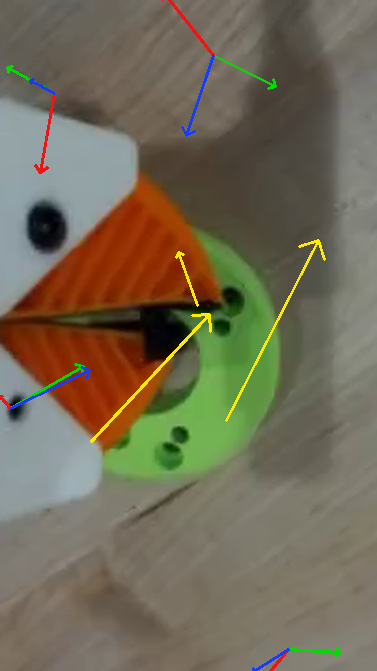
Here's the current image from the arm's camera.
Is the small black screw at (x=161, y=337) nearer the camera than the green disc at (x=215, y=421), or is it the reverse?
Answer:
The small black screw.
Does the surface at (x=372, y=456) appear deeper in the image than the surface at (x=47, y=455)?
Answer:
Yes.
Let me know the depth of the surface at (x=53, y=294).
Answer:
Approx. 149 mm.
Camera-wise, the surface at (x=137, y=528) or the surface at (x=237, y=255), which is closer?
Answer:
The surface at (x=237, y=255).
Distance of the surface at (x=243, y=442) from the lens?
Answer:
Approx. 227 mm.
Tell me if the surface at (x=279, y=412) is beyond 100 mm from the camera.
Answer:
Yes.
